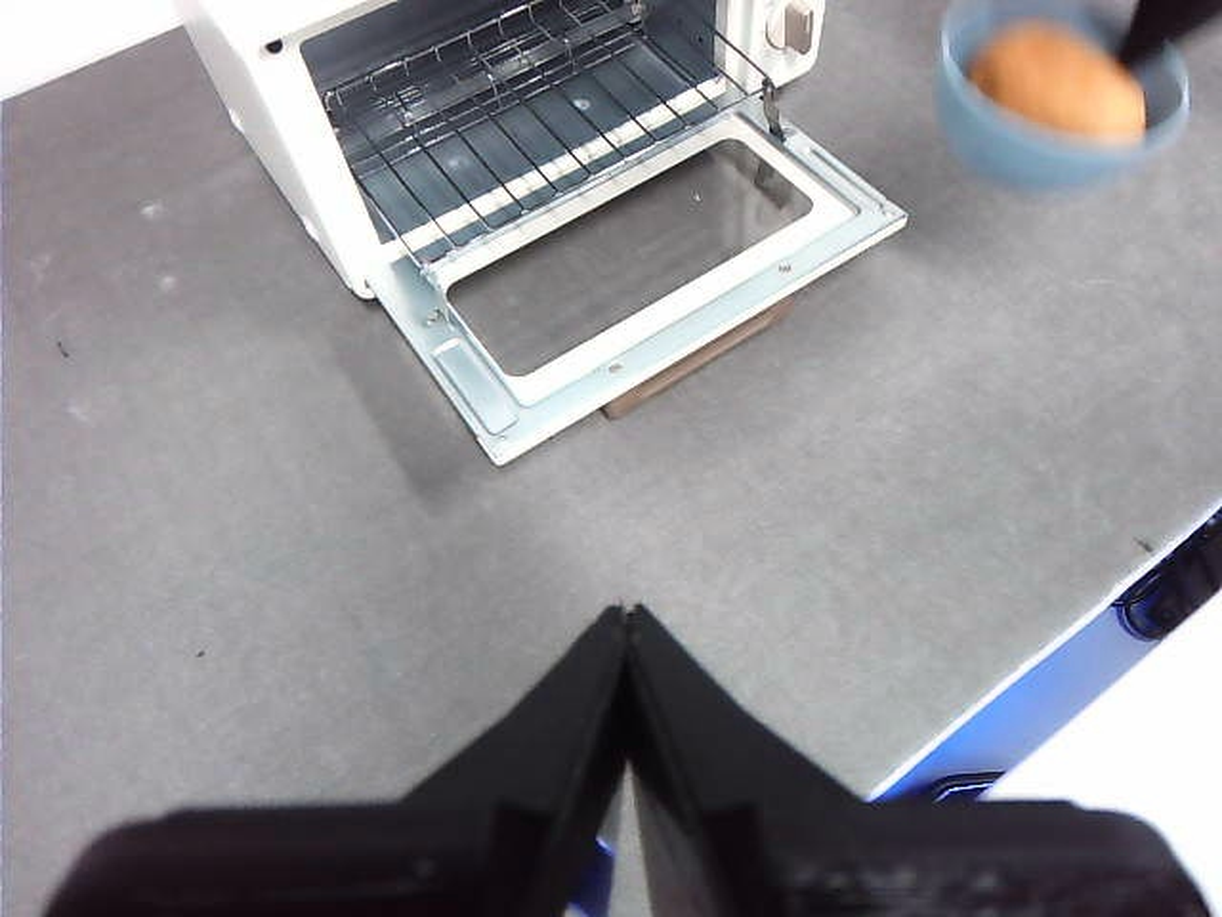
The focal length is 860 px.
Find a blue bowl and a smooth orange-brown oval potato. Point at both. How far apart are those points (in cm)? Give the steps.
Blue bowl: at (999, 144), depth ~ 41.1 cm
Smooth orange-brown oval potato: at (1041, 71), depth ~ 39.9 cm
Offset across the image ~ 3.3 cm
Depth offset = 41.1 - 39.9 = 1.2 cm
Total distance = sqrt(offset across the image**2 + depth offset**2) = sqrt(3.3**2 + 1.2**2) = 3.5 cm
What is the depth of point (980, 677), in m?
0.43
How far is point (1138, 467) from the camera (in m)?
0.48
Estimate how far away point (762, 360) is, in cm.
53.1
